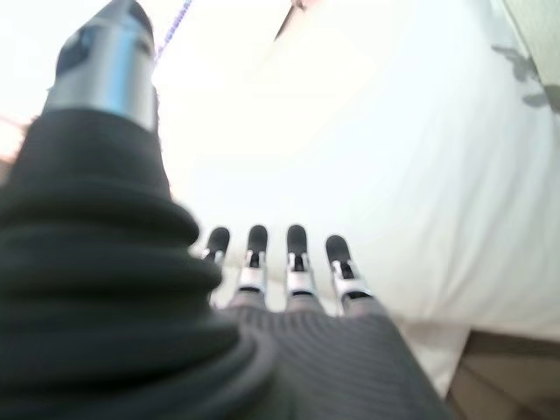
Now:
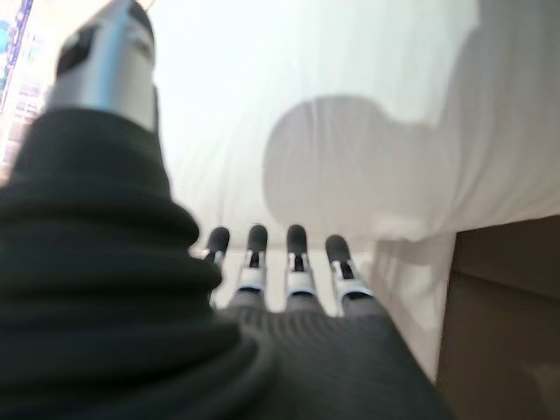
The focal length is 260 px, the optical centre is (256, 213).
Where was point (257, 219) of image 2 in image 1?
hidden
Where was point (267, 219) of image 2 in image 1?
hidden
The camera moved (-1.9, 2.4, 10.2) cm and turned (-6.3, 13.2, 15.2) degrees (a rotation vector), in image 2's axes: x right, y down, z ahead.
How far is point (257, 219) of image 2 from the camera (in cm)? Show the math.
Match in image 1: hidden, so can't triangulate
Depth by eye ≈ 33.8 cm
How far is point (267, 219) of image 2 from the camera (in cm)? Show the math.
Match in image 1: hidden, so can't triangulate
Depth by eye ≈ 32.9 cm
